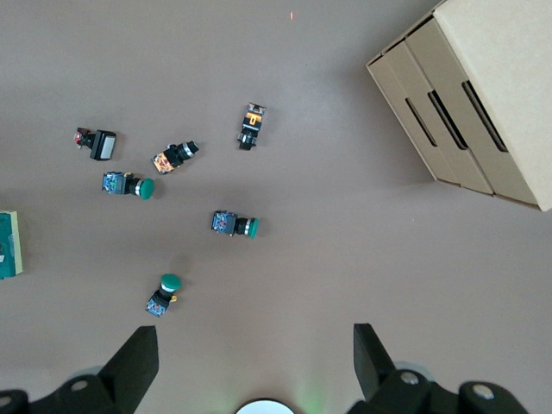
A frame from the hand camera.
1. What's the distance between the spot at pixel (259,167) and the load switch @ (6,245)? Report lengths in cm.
about 47.7 cm
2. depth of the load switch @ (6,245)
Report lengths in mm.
about 597 mm
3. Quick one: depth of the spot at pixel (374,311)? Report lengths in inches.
about 26.0 in
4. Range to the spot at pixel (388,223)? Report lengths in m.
about 0.622 m
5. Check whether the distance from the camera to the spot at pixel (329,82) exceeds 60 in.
no
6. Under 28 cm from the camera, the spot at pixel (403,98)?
no
